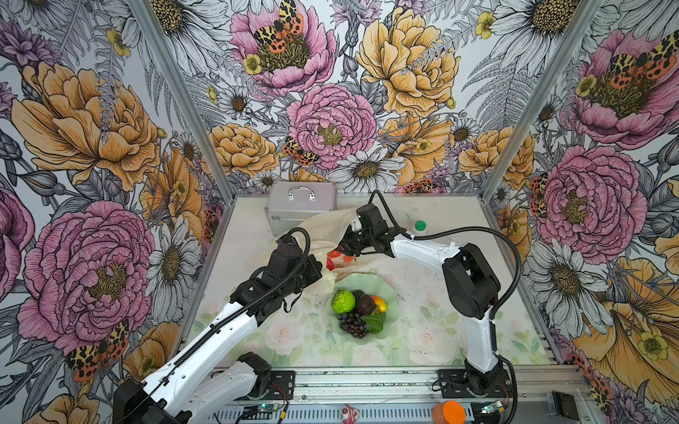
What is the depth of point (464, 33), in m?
0.803
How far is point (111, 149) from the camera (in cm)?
64.7
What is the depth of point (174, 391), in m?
0.403
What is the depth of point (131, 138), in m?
0.706
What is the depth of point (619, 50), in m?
0.672
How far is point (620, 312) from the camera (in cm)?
66.8
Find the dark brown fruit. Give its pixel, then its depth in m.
(366, 305), 0.810 m
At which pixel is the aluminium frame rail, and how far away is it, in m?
(537, 394), 0.741 m
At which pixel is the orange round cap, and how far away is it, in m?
(450, 411), 0.627 m
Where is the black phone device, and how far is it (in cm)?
(565, 405), 70.2 cm
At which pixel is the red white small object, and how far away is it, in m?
(350, 414), 0.670 m
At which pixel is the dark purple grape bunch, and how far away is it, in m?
(351, 322), 0.795 m
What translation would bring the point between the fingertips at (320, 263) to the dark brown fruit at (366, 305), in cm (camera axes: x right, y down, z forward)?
13.6, 12.9, 2.4
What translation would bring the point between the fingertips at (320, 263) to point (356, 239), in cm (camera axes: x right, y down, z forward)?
10.7, -6.8, 3.6
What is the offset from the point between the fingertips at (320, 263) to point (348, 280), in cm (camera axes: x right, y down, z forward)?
8.3, 7.7, 12.2
